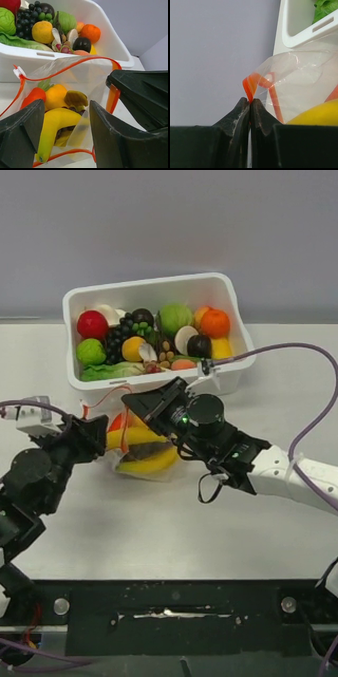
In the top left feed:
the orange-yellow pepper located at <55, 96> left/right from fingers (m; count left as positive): 0.027
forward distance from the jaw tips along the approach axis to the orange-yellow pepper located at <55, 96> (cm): 9.4
